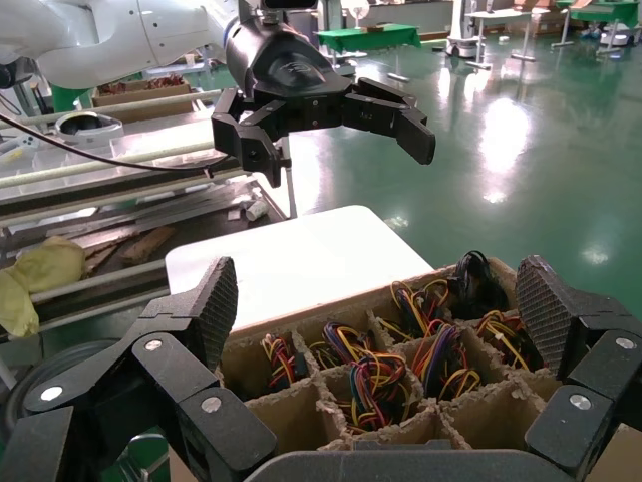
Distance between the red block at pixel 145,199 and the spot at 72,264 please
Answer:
red block not visible
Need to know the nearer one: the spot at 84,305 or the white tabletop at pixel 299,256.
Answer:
the white tabletop at pixel 299,256
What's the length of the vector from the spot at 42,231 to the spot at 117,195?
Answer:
approx. 73 cm
